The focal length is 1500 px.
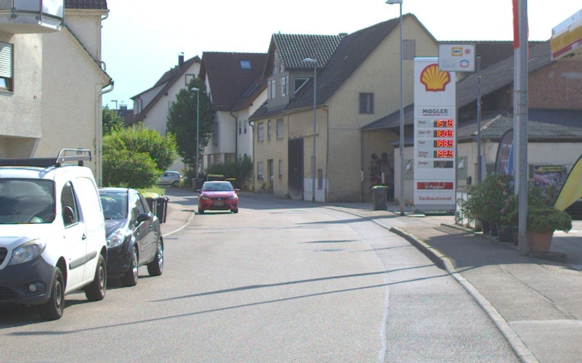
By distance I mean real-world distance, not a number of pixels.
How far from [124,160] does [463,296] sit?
47235 millimetres

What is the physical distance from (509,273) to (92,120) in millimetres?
33065

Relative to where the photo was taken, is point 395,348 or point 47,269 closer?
point 395,348

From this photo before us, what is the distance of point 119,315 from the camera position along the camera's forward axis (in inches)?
695

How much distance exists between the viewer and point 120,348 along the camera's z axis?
1400 cm

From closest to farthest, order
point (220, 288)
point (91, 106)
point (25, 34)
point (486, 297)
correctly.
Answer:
point (486, 297), point (220, 288), point (25, 34), point (91, 106)

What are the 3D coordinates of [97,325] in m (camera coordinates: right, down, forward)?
(-2.13, 1.57, 16.47)

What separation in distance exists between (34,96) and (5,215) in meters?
24.0

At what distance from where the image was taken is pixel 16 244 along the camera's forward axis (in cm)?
1636

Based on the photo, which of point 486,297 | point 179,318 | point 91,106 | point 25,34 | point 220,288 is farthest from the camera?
point 91,106

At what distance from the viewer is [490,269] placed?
81.5 feet

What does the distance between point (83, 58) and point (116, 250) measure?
35.6 m

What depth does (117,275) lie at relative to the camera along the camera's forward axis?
19.9 meters

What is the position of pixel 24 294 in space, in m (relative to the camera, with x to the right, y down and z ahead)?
(-2.91, 1.23, 16.33)

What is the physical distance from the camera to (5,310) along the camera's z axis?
16.7 meters

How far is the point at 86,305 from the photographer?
758 inches

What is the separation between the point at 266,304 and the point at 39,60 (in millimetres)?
25163

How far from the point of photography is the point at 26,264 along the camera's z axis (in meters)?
16.5

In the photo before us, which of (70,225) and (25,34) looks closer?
(70,225)

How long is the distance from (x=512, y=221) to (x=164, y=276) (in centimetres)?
924

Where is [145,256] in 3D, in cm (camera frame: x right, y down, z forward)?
(-215, 110, 2225)

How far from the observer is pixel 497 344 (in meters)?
14.2

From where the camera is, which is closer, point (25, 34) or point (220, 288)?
point (220, 288)
